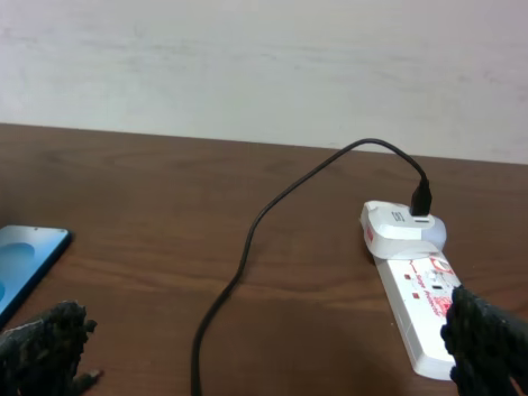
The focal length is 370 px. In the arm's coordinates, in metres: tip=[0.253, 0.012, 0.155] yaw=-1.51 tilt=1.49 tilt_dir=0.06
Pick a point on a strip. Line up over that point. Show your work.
Strip: pixel (427, 303)
Spot straight below the gripper: below the image
Offset right in the image ≈ 0.141 m
Offset up in the image ≈ 0.145 m
Image right, in the arm's axes = (cos(yaw), sin(yaw)) = (cos(-1.51), sin(-1.51)) = (0.061, -0.998)
Image up, in the arm's axes = (-sin(yaw), cos(yaw)) = (0.998, 0.061)
Move = offset right * image right + offset up * image up = 0.141 * (0.061, -0.998) + 0.145 * (0.998, 0.061) = (0.153, -0.132) m
Target = tip + move = (0.253, 0.012) + (0.153, -0.132) = (0.406, -0.120) m
Distance to move = sqrt(0.153^2 + (-0.132)^2) = 0.202 m
Lined up already (within 0.02 m)? 0.202 >= 0.02, so no
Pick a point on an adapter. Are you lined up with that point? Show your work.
Adapter: pixel (404, 226)
Spot straight below the gripper: below the image
Offset right in the image ≈ 0.140 m
Offset up in the image ≈ 0.214 m
Image right, in the arm's axes = (cos(yaw), sin(yaw)) = (cos(-1.51), sin(-1.51)) = (0.061, -0.998)
Image up, in the arm's axes = (-sin(yaw), cos(yaw)) = (0.998, 0.061)
Move = offset right * image right + offset up * image up = 0.140 * (0.061, -0.998) + 0.214 * (0.998, 0.061) = (0.222, -0.127) m
Target = tip + move = (0.253, 0.012) + (0.222, -0.127) = (0.475, -0.115) m
Distance to move = sqrt(0.222^2 + (-0.127)^2) = 0.256 m
Lined up (within 0.02 m)? 0.256 >= 0.02, so no
